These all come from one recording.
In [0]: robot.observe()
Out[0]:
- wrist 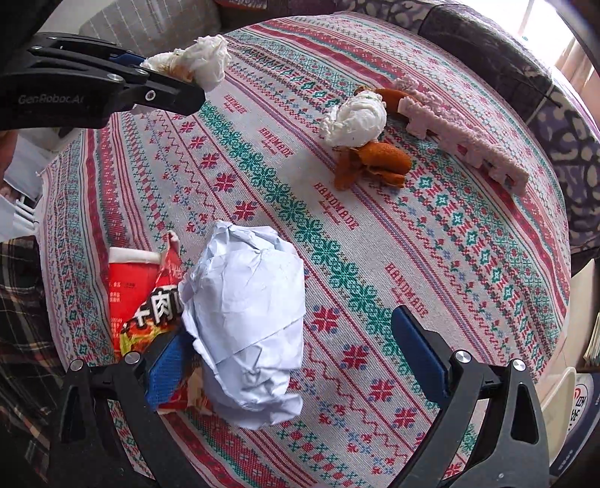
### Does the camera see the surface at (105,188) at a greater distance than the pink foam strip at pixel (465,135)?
yes

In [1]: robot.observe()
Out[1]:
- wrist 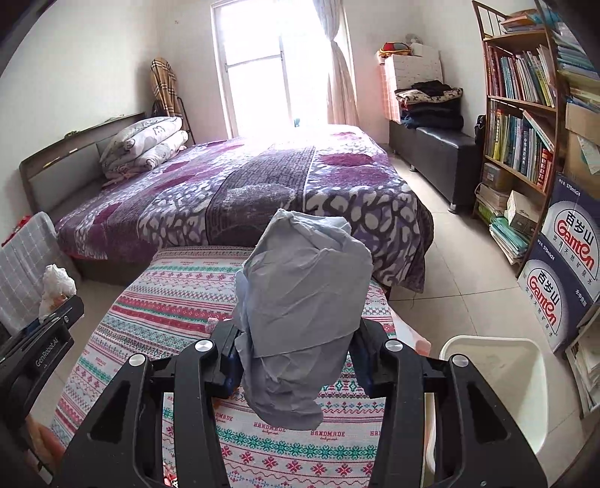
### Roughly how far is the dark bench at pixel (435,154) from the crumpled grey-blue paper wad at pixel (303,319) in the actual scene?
144.3 centimeters

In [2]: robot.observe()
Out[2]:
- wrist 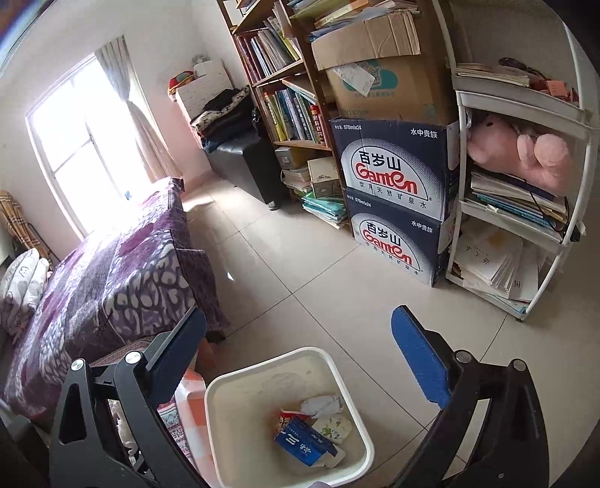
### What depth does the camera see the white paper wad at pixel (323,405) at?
41.6 centimeters

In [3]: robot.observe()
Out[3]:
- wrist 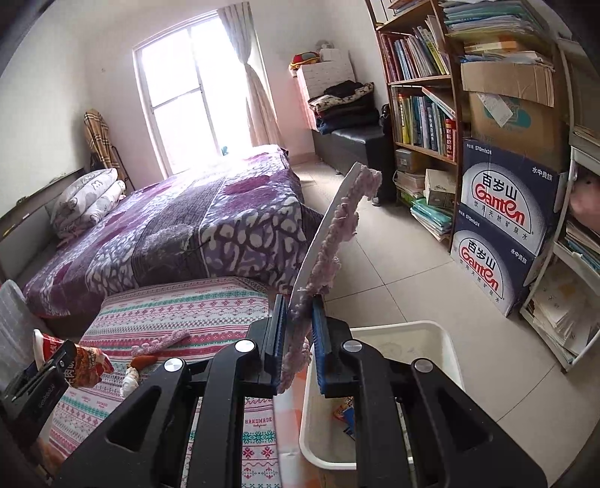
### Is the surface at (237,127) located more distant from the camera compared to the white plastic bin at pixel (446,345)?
yes

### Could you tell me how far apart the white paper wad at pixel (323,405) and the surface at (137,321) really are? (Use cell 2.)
50.5 centimeters

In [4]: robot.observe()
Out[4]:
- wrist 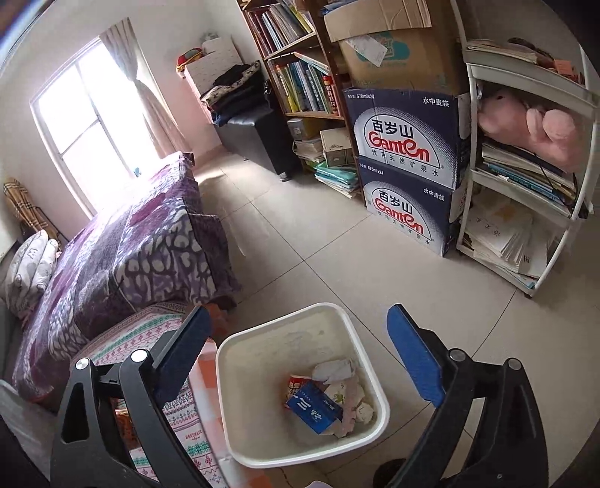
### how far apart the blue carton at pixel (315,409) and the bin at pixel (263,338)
20.5 centimeters

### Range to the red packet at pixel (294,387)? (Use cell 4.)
44.3 centimeters

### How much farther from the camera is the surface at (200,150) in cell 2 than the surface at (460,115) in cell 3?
163.2 centimeters

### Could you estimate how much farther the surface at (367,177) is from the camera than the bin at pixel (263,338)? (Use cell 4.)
37.4 centimeters

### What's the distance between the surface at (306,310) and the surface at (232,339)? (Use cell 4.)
13.4 centimeters

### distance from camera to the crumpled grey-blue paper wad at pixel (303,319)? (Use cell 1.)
8.2 centimeters

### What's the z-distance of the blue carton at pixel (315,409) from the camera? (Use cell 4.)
38.7 centimeters

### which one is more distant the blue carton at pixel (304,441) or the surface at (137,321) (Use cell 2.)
the surface at (137,321)

